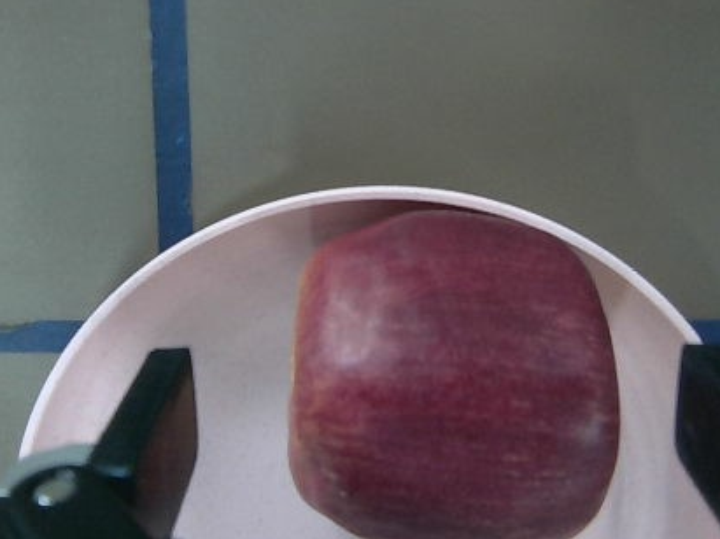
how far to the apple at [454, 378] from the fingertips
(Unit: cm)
Approx. 0.6 cm.
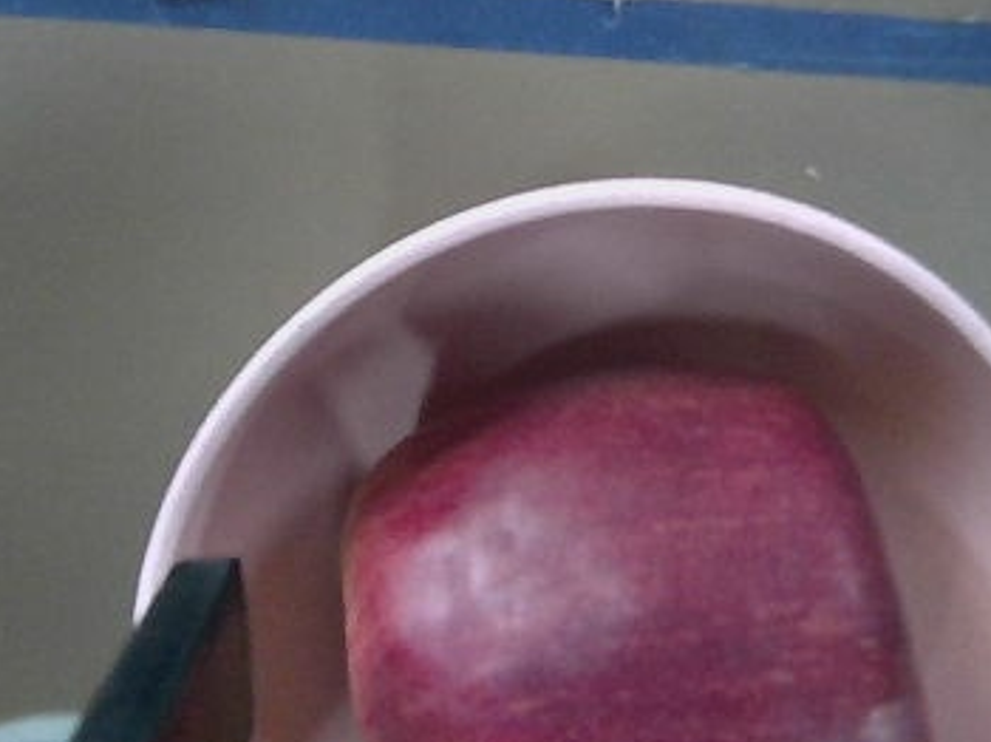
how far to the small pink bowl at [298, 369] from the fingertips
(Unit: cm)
Approx. 5.3 cm.
